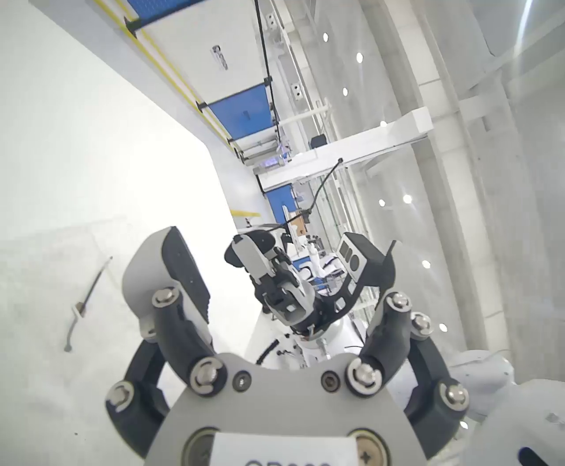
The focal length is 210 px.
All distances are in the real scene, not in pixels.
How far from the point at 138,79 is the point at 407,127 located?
422.3cm

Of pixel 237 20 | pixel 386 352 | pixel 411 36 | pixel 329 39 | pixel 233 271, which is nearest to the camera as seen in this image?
pixel 386 352

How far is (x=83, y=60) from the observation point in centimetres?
26.0

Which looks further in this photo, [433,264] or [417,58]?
[433,264]

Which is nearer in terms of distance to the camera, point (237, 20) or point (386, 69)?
point (237, 20)

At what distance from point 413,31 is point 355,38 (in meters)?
1.25

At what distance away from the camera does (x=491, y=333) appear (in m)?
3.90

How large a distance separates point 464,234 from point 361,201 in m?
2.57

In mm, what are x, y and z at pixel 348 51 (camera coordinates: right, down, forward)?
(1348, -4014, 4459)

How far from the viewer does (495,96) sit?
2.81m

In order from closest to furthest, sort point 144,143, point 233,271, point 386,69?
point 144,143 < point 233,271 < point 386,69

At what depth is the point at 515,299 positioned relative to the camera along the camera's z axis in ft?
11.45

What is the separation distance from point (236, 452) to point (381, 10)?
5.95 metres

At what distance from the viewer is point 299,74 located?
15.524ft

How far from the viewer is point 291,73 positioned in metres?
4.70

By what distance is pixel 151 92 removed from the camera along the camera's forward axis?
189.8 centimetres

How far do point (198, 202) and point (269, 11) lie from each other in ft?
17.87

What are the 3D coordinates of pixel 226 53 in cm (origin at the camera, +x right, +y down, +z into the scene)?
(-70.4, -209.9, 235.9)

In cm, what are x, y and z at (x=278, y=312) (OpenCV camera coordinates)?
(-0.9, 8.9, 23.6)

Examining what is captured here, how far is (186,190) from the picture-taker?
46.3cm

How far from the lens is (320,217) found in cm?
614.0

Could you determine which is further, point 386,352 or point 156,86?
point 156,86

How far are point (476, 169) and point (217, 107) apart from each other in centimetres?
455.6
